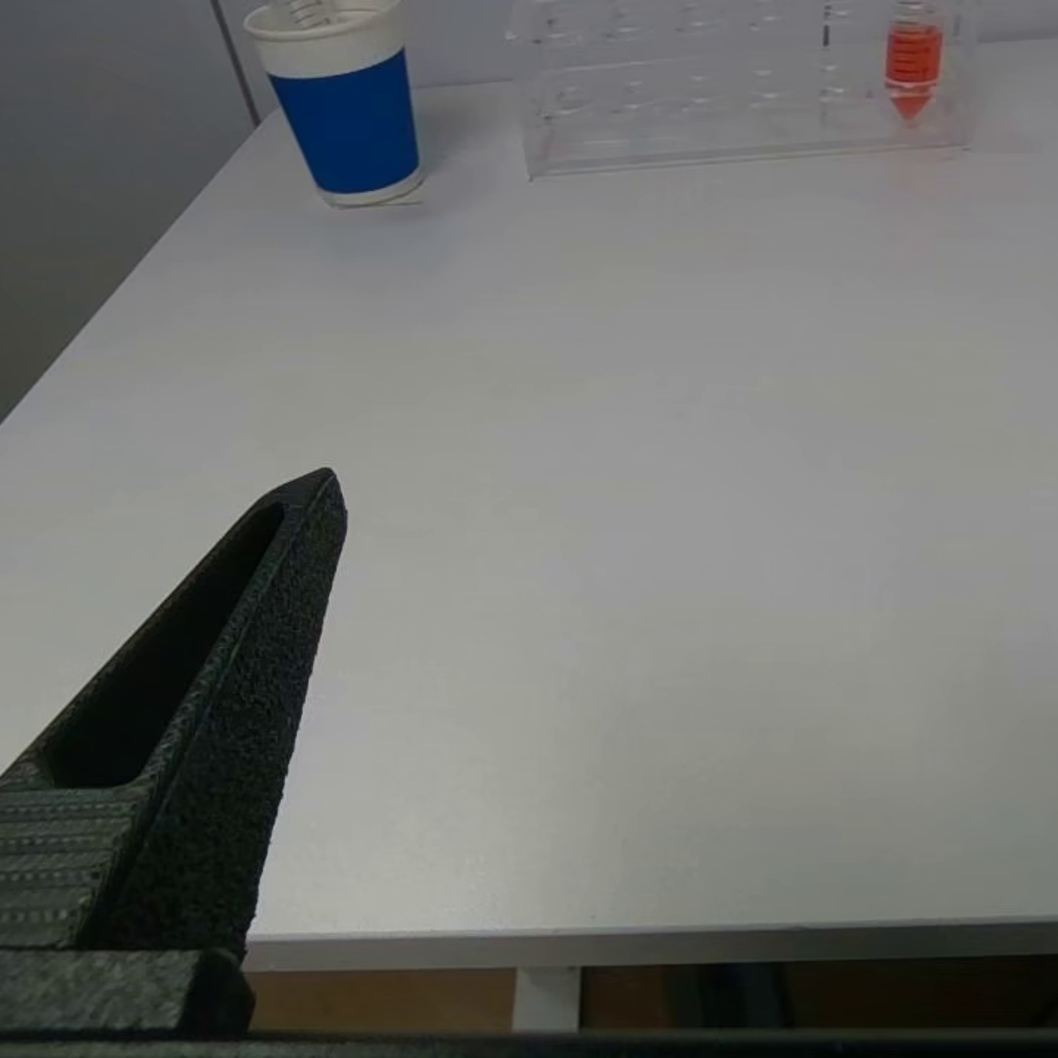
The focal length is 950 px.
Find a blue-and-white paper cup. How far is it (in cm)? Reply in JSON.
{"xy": [337, 63], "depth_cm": 47.2}
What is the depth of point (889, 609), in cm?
27.7
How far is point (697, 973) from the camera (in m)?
0.23
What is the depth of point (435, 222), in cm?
50.4
